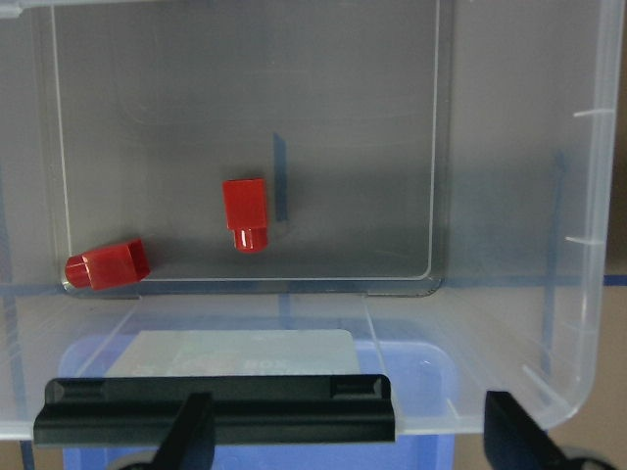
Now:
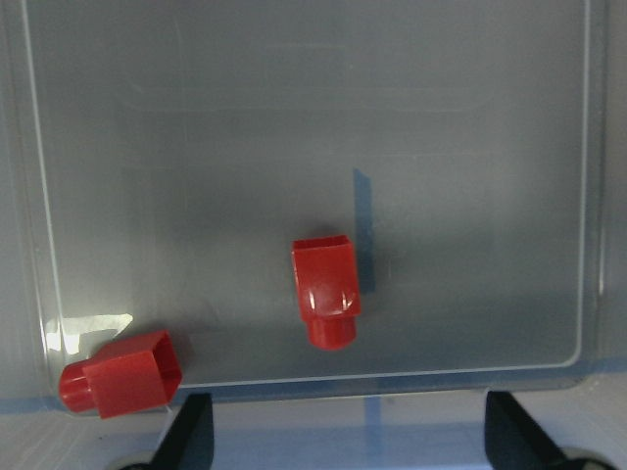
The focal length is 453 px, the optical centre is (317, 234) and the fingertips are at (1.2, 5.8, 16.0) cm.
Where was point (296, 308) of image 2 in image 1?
[226, 223]
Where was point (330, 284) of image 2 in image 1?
[247, 206]
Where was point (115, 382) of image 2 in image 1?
[103, 264]
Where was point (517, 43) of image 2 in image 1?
[389, 48]
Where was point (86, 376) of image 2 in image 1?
[84, 262]
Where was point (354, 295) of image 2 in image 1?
[264, 213]
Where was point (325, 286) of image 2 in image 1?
[244, 207]
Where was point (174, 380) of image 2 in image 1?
[144, 271]
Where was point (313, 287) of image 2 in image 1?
[236, 208]
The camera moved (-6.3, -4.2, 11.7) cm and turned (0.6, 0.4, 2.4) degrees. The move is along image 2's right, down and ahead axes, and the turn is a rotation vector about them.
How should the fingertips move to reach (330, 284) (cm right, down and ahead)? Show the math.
In image 1: (247, 206)
Lens distortion: small
Without the rotation = (247, 206) rotated by (-0.6, -0.4, -2.4) degrees = (243, 214)
Shift in x = 243 - 330 = -87 px
Pixels from centre = 243 - 317 = -74 px
Depth = (focal length * move right - pixels from centre * move ahead) / shift = (453 * (-6.3) - (-74) * 11.7) / (-87) = (-2853.9 - (-865.8)) / (-87) = -1988.1 / (-87) = 22.9 cm
Right of the camera = (x - centre x) * depth / focal length = (330 - 317) * 22.9 / 453 = 0.7 cm
Down from the camera = (y - centre y) * depth / focal length = (284 - 234) * 22.9 / 453 = 2.5 cm
Offset = (right, down, depth) - fingertips = (0.7, 2.5, 22.9) - (1.2, 5.8, 16.0) = (-0.5, -3.3, 6.9) cm
If I closed now, would that point be between the fingertips? no
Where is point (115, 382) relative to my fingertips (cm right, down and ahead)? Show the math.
In image 1: (103, 264)
Lens distortion: small
Without the rotation = (103, 264) rotated by (-0.6, -0.4, -2.4) degrees = (100, 278)
Shift in y = 278 - 382 = -104 px
Pixels from centre = 278 - 234 = 44 px
Depth = (focal length * move down - pixels from centre * move ahead) / shift = (453 * (-4.2) - 44 * 11.7) / (-104) = (-1902.6 - 514.8) / (-104) = -2417.4 / (-104) = 23.2 cm
Right of the camera = (x - centre x) * depth / focal length = (115 - 317) * 23.2 / 453 = -10.3 cm
Down from the camera = (y - centre y) * depth / focal length = (382 - 234) * 23.2 / 453 = 7.6 cm
Offset = (right, down, depth) - fingertips = (-10.3, 7.6, 23.2) - (1.2, 5.8, 16.0) = (-11.5, 1.8, 7.2) cm
If I closed now, would that point be between the fingertips? no
